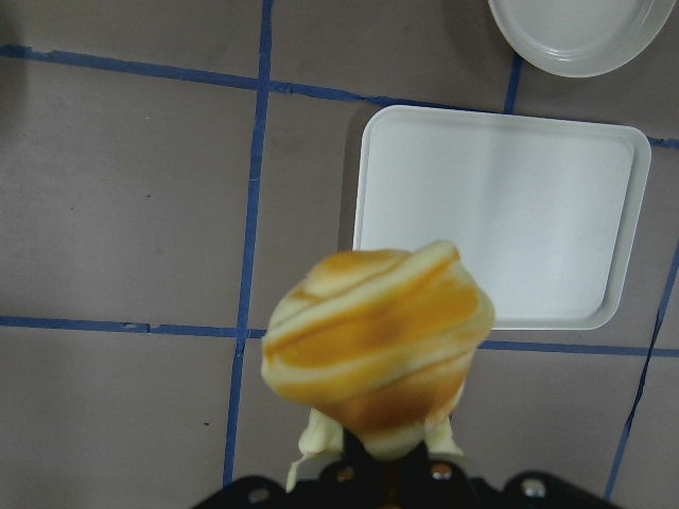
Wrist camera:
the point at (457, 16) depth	45 centimetres
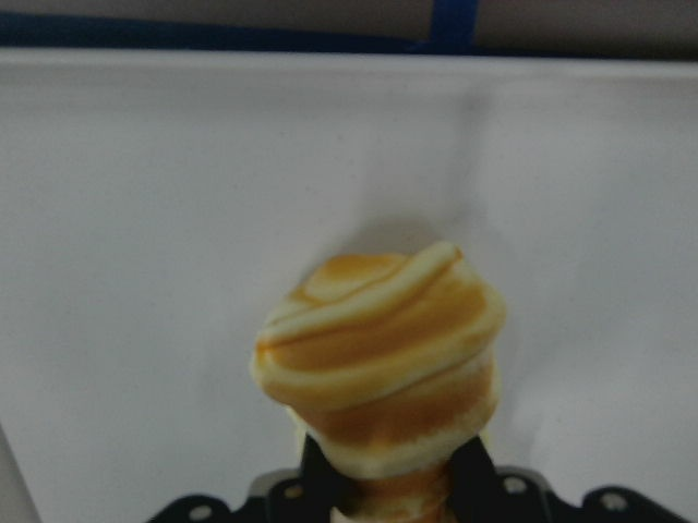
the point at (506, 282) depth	14 centimetres
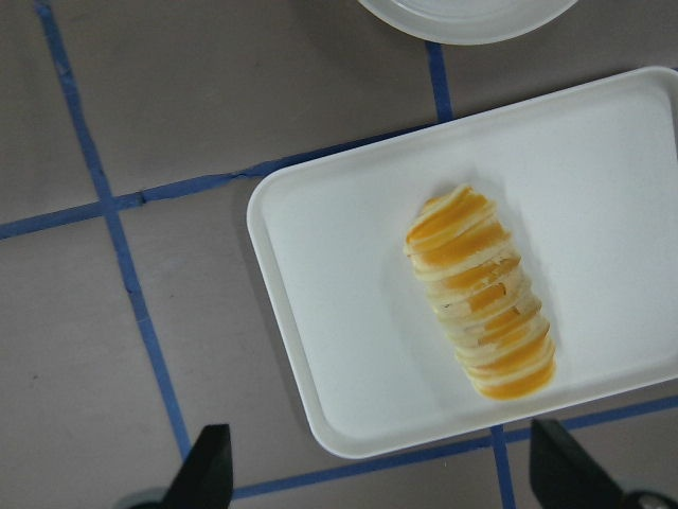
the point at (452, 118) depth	33 centimetres
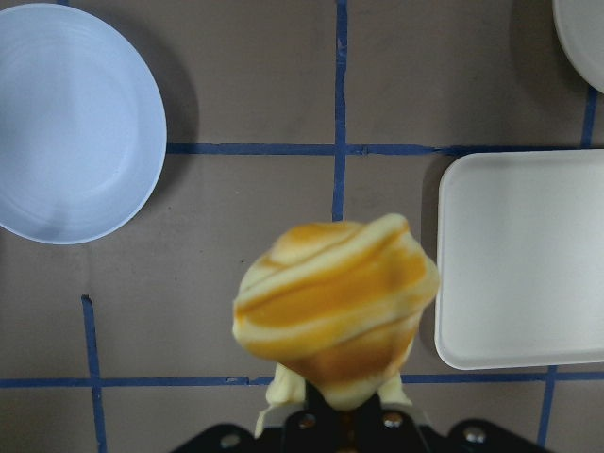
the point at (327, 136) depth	41 centimetres
